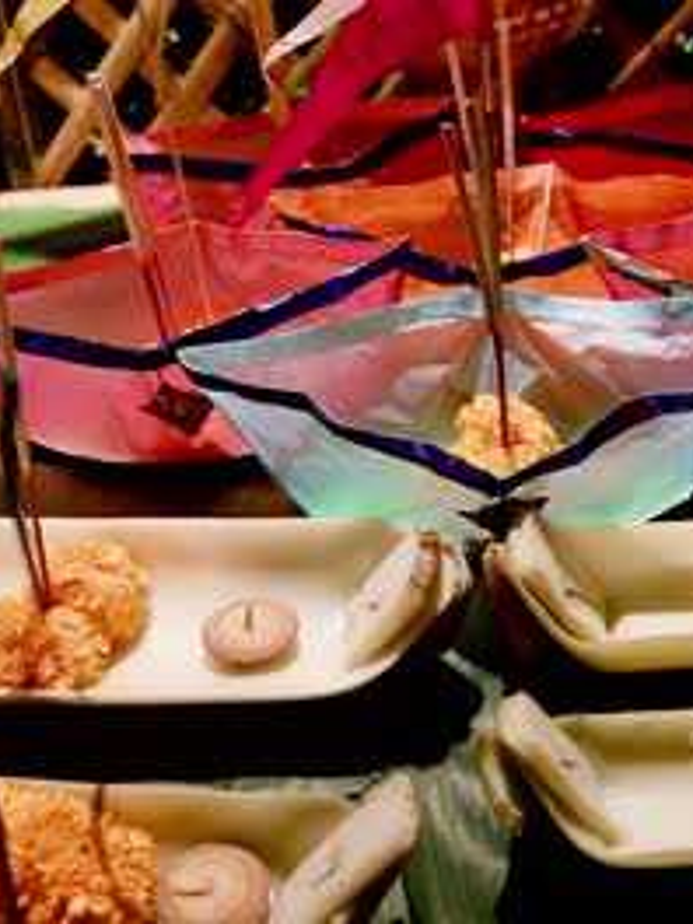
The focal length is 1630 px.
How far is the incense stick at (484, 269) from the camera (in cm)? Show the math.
Edges: (456, 127), (514, 445)
Physical size ≈ 11.5 cm
Apparent size = √((514 − 456)² + (445 − 127)²) = 323 px
Distance = focal length × physical size ÷ apparent size = 1630 × 11.5 ÷ 323 = 58.0 cm
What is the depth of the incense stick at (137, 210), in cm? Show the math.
Edges: (94, 73), (171, 340)
Physical size ≈ 10.5 cm
Apparent size = √((171 − 94)² + (340 − 73)²) = 278 px
Distance = focal length × physical size ÷ apparent size = 1630 × 10.5 ÷ 278 = 61.6 cm
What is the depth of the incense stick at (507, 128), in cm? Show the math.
Edges: (504, 0), (510, 256)
Physical size ≈ 10.5 cm
Apparent size = √((510 − 504)² + (256 − 0)²) = 256 px
Distance = focal length × physical size ÷ apparent size = 1630 × 10.5 ÷ 256 = 66.9 cm
